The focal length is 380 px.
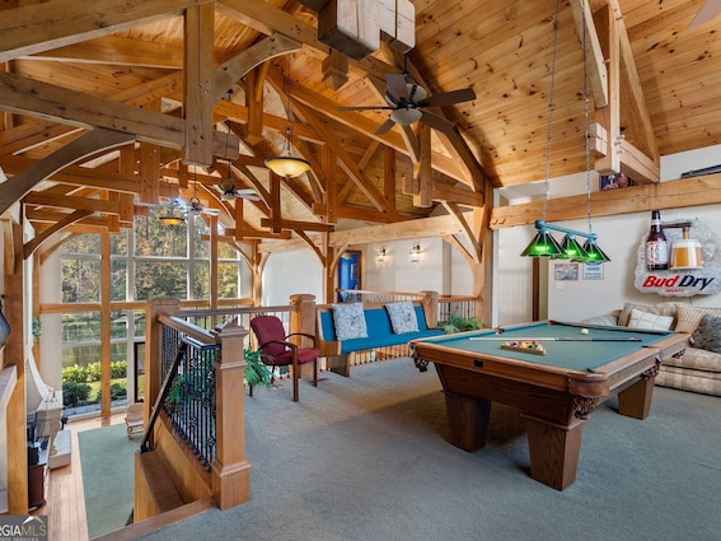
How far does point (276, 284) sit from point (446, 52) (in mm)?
8973

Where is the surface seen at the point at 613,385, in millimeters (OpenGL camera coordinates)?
(1480, -668, -2179)

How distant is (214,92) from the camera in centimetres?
343

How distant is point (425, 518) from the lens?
6.91 ft

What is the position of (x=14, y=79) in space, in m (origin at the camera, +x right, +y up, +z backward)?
(-2.23, 1.23, -2.55)

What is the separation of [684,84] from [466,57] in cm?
249

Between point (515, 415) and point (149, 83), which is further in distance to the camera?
point (149, 83)

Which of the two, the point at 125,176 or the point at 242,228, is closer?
the point at 125,176

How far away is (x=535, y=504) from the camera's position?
7.21 feet

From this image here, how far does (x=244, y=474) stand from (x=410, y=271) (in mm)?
7872

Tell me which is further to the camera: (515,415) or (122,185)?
(122,185)

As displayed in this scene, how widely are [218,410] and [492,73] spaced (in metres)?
4.72

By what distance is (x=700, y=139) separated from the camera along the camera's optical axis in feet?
15.4

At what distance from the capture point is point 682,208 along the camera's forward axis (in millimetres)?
4860

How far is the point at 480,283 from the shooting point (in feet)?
21.1

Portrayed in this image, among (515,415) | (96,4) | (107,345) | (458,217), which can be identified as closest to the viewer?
(96,4)

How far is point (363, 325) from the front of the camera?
517 cm

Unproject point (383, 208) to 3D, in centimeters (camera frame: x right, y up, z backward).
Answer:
(49, 132, -807)

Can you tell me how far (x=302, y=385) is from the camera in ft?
15.3

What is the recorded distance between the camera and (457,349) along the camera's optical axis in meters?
2.71

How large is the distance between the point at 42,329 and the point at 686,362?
12573 mm

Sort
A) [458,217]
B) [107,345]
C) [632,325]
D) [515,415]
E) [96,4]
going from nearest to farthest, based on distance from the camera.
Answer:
[96,4] < [515,415] < [632,325] < [458,217] < [107,345]

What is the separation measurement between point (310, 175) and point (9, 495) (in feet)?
22.4
